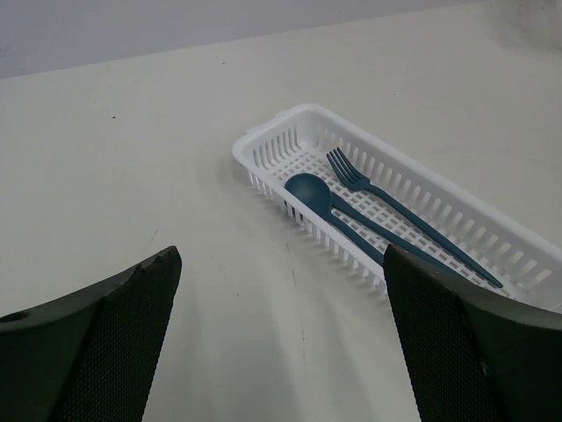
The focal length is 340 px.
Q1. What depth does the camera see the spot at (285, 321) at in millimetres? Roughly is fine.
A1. about 241 mm

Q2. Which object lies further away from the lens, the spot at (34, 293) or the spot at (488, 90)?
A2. the spot at (488, 90)

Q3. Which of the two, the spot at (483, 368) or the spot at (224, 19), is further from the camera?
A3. the spot at (224, 19)

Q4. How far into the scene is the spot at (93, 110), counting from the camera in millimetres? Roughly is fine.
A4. about 408 mm

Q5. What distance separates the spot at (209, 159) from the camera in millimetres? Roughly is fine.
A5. about 347 mm

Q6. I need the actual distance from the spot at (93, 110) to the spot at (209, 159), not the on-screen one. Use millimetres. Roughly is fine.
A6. about 179 mm

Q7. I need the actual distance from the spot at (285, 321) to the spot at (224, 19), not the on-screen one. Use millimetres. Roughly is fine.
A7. about 437 mm

